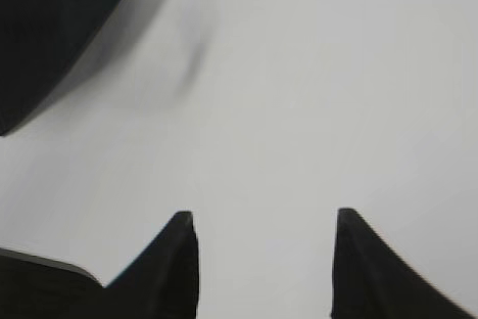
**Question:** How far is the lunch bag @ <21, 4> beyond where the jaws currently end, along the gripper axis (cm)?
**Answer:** 29.2 centimeters

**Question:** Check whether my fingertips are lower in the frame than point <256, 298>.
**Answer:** no

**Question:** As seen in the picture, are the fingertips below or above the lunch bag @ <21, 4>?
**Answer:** below

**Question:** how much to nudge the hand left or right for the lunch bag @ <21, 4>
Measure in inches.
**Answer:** left 6.9 inches

